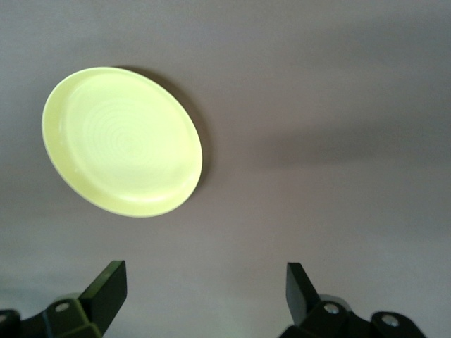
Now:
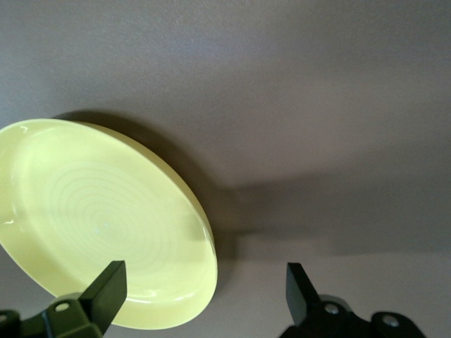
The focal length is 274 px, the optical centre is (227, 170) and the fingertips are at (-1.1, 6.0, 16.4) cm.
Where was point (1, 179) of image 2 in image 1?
[56, 107]
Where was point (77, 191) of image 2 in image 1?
[111, 118]
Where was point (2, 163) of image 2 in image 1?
[61, 96]
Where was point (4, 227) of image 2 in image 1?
[51, 141]
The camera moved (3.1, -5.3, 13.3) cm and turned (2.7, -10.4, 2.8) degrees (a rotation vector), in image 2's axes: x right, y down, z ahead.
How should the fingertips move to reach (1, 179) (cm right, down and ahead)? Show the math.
Same point in image 1: (56, 107)
Lens distortion: small
Corrected for the turn = (56, 107) rotated by (-2.7, 10.4, -2.8) degrees = (118, 132)
Parallax in x = 118 - 1 = 117 px
Pixels from centre = 118 - 227 = -109 px
Depth = (focal length * move right - pixels from centre * move ahead) / parallax = (274 * 3.1 - (-109) * 13.3) / 117 = (849.4 - (-1449.7)) / 117 = 2299.1 / 117 = 19.7 cm
Right of the camera ~ -16.5 cm
Down from the camera ~ 0.7 cm
From the fingertips = (right, down, depth) - fingertips = (-16.5, 0.7, 19.7) - (-1.1, 6.0, 16.4) = (-15.4, -5.3, 3.3) cm
Would the fingertips close on that exact spot? no
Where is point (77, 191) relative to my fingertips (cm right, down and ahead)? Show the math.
Same point in image 1: (111, 118)
Lens distortion: small
Corrected for the turn = (111, 118) rotated by (-2.7, 10.4, -2.8) degrees = (165, 138)
Parallax in x = 165 - 77 = 88 px
Pixels from centre = 165 - 227 = -62 px
Depth = (focal length * move right - pixels from centre * move ahead) / parallax = (274 * 3.1 - (-62) * 13.3) / 88 = (849.4 - (-824.6)) / 88 = 1674 / 88 = 19.0 cm
Right of the camera = (x - centre x) * depth / focal length = (77 - 227) * 19.0 / 274 = -10.4 cm
Down from the camera = (y - centre y) * depth / focal length = (191 - 170) * 19.0 / 274 = 1.5 cm
From the fingertips = (right, down, depth) - fingertips = (-10.4, 1.5, 19.0) - (-1.1, 6.0, 16.4) = (-9.3, -4.5, 2.6) cm
Would the fingertips close on that exact spot? no
